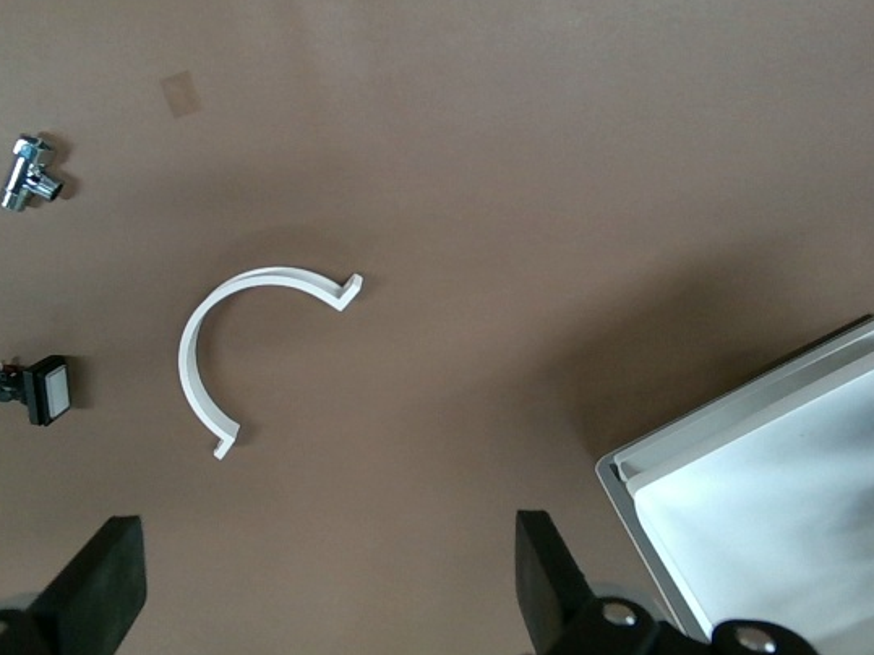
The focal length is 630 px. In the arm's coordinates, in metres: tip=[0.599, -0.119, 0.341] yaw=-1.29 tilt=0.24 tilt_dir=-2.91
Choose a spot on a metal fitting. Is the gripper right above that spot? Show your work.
Metal fitting: at (28, 172)
Going straight down, the gripper lands at: (364, 224)
Gap right in the image ~ -0.250 m
Gap up in the image ~ 0.047 m
Image right, in the arm's axes = (cos(yaw), sin(yaw)) = (cos(-1.29), sin(-1.29)) = (0.277, -0.961)
Image up, in the arm's axes = (-sin(yaw), cos(yaw)) = (0.961, 0.277)
Move = gap right * image right + gap up * image up = -0.250 * (0.277, -0.961) + 0.047 * (0.961, 0.277) = (-0.024, 0.253) m
Goal = tip + move = (0.599, -0.119) + (-0.024, 0.253) = (0.575, 0.134) m
Length of the move = sqrt((-0.024)**2 + 0.253**2) = 0.254 m
Lined up (within 0.02 m)? 0.254 >= 0.02, so no
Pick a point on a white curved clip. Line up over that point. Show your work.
White curved clip: at (192, 351)
Going straight down, the gripper lands at: (364, 224)
Gap right in the image ~ -0.142 m
Gap up in the image ~ -0.100 m
Image right, in the arm's axes = (cos(yaw), sin(yaw)) = (cos(-1.29), sin(-1.29)) = (0.277, -0.961)
Image up, in the arm's axes = (-sin(yaw), cos(yaw)) = (0.961, 0.277)
Move = gap right * image right + gap up * image up = -0.142 * (0.277, -0.961) + (-0.100) * (0.961, 0.277) = (-0.135, 0.109) m
Goal = tip + move = (0.599, -0.119) + (-0.135, 0.109) = (0.464, -0.010) m
Length of the move = sqrt((-0.135)**2 + 0.109**2) = 0.174 m
Lined up already (within 0.02 m)? 0.174 >= 0.02, so no
